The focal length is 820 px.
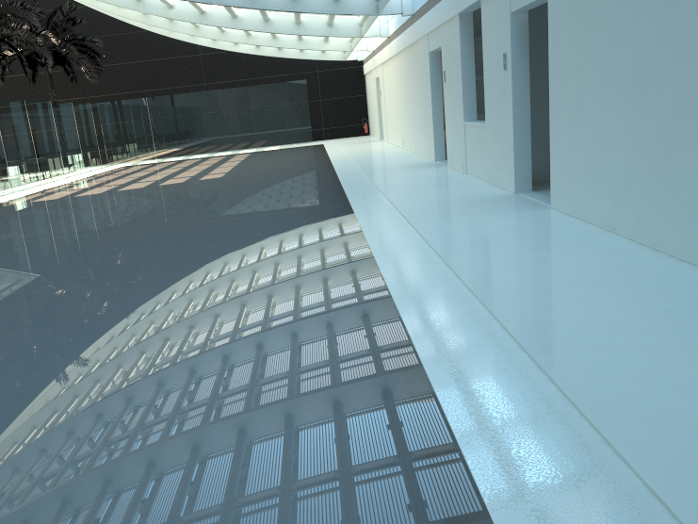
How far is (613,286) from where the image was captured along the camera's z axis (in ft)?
18.9

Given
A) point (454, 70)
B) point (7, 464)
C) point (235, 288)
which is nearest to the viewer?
point (7, 464)

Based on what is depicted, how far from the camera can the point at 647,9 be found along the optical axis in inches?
268

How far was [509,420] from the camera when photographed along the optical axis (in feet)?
11.8

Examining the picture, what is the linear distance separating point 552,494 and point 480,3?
11594mm

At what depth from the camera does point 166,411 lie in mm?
4195

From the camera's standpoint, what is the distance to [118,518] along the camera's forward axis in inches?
119

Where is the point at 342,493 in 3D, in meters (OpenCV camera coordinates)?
(-0.02, 0.88, 3.07)

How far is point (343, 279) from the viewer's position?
23.5 feet

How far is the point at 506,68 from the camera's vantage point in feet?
37.8

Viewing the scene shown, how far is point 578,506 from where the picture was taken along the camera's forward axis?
2.77 metres

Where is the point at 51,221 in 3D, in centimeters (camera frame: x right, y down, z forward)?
(-539, -71, 1497)

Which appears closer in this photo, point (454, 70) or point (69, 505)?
point (69, 505)

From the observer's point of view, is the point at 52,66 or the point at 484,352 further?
the point at 52,66

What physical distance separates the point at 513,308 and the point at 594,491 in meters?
2.62

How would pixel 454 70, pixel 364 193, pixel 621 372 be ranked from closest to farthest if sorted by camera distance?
pixel 621 372 → pixel 364 193 → pixel 454 70

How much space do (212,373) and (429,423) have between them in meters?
1.60

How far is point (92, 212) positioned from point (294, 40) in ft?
58.4

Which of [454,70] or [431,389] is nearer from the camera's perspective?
[431,389]

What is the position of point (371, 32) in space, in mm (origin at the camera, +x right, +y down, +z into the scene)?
(656, -6791, 26172)

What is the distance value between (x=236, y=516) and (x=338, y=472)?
49cm

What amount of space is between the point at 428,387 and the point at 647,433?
121 centimetres

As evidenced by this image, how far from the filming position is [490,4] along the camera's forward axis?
40.2 feet
